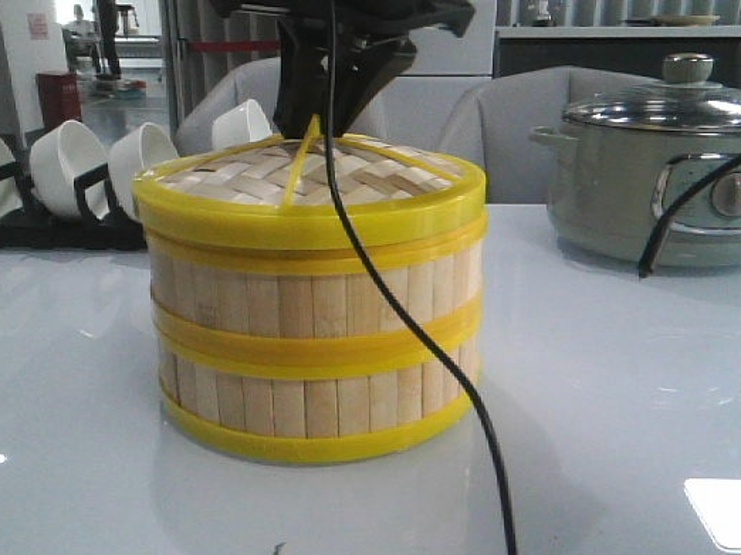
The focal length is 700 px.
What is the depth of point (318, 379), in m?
0.382
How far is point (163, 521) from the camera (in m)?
0.360
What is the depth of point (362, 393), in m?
0.389
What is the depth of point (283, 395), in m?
0.386
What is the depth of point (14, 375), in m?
0.509
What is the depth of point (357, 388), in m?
0.387
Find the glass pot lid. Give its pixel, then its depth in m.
(687, 98), 0.699 m
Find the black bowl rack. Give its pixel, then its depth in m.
(7, 217), 0.845 m
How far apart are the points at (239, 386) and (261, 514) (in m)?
0.072
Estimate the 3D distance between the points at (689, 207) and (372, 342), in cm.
40.5
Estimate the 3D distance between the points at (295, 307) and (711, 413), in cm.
28.3
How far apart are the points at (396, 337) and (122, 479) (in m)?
0.174
